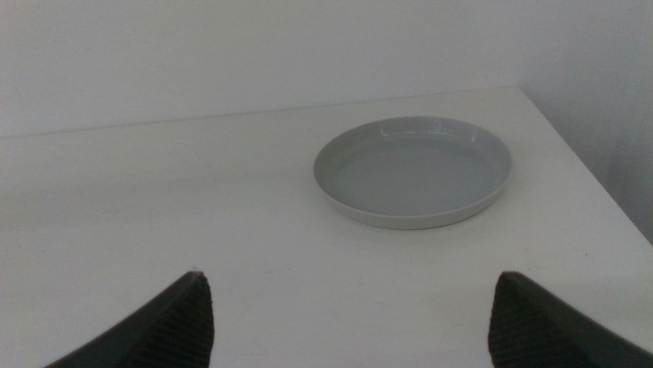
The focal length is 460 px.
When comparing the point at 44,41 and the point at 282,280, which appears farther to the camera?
the point at 44,41

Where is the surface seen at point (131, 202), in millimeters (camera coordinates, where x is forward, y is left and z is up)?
(463, 195, -20)

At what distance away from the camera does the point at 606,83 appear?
0.60 meters

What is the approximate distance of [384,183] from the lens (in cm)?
44.1

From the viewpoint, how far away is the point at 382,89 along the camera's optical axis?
61.2cm

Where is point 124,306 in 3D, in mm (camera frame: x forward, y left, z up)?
(346, 150, -92)

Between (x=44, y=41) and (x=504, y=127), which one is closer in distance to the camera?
(x=504, y=127)

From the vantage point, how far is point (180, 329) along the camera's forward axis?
96mm

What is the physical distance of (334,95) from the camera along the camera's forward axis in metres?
0.62

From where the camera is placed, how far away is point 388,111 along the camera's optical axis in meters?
0.59

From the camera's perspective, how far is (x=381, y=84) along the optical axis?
60.9 cm

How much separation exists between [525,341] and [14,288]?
1.325 feet

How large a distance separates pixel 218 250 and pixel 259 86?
295 millimetres

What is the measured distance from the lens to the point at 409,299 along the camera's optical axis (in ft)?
1.07

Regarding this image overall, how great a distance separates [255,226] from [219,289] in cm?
7.7

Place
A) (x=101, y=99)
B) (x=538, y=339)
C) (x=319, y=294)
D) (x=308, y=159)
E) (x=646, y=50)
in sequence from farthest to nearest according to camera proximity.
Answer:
(x=101, y=99)
(x=646, y=50)
(x=308, y=159)
(x=319, y=294)
(x=538, y=339)

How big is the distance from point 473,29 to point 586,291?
0.36 meters

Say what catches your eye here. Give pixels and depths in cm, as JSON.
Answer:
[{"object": "grey bowl", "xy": [413, 169], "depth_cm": 45.6}]
